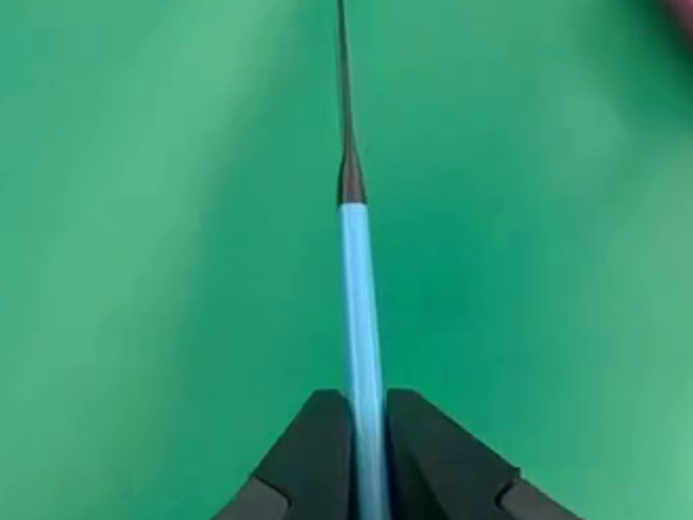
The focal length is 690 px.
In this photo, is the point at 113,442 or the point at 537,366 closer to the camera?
the point at 113,442

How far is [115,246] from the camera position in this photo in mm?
202

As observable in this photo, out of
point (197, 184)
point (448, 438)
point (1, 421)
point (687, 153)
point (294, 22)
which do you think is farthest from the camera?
point (687, 153)

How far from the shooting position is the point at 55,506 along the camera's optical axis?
0.532ft

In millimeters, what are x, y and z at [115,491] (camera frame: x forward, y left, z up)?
(169, 60, -60)

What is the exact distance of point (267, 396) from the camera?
19.9 centimetres

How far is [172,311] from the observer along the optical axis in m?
0.20

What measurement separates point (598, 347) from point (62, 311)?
0.19 meters

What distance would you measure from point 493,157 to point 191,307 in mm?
148

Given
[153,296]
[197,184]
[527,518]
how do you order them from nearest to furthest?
[527,518] < [153,296] < [197,184]

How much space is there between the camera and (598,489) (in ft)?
0.76

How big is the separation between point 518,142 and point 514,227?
0.147 feet

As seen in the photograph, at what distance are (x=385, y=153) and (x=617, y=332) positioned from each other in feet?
0.38

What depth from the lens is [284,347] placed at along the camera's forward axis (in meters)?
0.21

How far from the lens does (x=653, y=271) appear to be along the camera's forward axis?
0.30m

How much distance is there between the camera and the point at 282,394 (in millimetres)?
202

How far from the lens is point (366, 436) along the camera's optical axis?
0.302ft

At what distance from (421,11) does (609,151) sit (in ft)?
0.35

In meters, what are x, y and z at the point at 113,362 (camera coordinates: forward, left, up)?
(0.185, 0.065, -0.028)

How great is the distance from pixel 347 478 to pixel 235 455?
12.0 cm

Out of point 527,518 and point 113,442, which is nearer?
point 527,518

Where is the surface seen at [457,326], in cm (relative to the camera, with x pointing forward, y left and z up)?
(24.0, -3.8, -2.4)

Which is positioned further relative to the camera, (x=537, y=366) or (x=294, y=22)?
(x=294, y=22)
